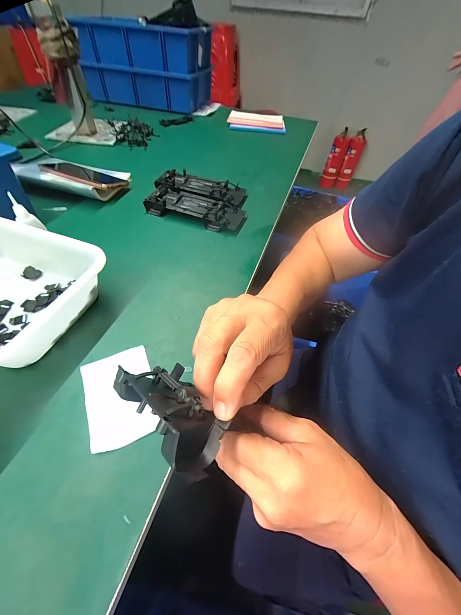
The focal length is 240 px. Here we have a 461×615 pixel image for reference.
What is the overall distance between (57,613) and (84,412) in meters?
0.137

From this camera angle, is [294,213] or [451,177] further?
[294,213]

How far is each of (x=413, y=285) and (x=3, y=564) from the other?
1.309 feet

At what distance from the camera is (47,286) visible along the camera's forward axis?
0.349m

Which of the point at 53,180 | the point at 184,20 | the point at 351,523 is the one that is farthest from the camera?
the point at 184,20

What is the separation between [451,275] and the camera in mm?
180

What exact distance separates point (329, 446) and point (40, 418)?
0.897 feet

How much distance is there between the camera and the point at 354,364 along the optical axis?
0.251 m

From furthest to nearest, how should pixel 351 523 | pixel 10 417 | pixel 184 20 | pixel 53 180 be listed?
1. pixel 184 20
2. pixel 53 180
3. pixel 10 417
4. pixel 351 523

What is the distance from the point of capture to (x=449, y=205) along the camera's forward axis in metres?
0.184

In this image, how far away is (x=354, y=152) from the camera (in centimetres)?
209.1

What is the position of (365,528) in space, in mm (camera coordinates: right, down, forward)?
(83, 136, 148)

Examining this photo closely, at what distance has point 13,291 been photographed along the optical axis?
0.340 m

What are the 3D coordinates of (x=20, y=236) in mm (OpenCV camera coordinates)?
(-308, -105, 353)

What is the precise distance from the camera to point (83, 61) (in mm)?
851

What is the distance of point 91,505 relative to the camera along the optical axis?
207 mm

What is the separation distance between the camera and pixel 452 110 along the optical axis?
0.883 metres

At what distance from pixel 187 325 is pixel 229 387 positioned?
0.618ft

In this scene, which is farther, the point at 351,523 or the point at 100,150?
the point at 100,150

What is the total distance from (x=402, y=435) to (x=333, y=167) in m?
2.534

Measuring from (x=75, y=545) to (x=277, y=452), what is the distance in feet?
0.607

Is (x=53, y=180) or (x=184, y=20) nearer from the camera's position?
(x=53, y=180)

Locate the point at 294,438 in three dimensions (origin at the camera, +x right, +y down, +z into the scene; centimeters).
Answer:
(4.7, 9.6, 17.6)
